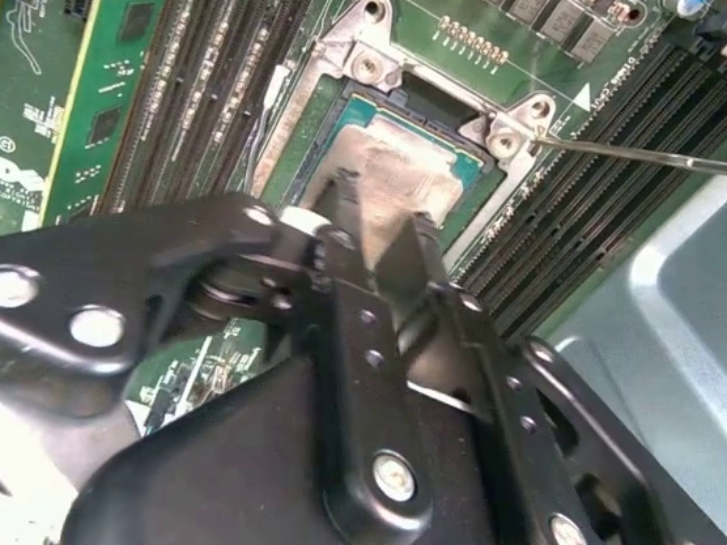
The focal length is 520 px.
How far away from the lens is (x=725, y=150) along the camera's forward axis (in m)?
0.162

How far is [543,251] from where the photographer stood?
0.180 meters

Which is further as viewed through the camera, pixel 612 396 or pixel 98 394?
pixel 612 396

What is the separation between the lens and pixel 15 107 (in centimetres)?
14.8

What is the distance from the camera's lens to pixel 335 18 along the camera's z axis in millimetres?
136

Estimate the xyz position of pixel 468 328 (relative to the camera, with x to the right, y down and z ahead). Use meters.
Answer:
(0.022, 0.012, 0.112)

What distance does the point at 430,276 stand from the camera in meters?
0.128

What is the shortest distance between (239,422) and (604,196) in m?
0.146

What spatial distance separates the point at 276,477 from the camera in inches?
2.43

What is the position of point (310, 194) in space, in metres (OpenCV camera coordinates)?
(-0.017, -0.025, 0.162)

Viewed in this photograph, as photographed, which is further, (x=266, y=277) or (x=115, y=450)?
(x=266, y=277)

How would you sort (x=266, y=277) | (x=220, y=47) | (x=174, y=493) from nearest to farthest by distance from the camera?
(x=174, y=493)
(x=266, y=277)
(x=220, y=47)

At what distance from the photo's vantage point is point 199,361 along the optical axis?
0.213 meters

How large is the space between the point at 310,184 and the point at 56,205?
72mm

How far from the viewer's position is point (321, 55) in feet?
0.461

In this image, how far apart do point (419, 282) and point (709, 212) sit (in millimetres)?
107

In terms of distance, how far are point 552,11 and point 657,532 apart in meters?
0.118

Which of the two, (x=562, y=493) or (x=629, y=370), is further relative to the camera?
(x=629, y=370)

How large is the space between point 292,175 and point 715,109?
0.414 ft

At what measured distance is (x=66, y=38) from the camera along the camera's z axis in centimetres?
13.7

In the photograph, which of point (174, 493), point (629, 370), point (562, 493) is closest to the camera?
point (174, 493)

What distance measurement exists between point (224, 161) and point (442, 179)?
0.067 meters

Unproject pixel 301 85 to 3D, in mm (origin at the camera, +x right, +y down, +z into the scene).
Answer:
(-18, -53, 146)
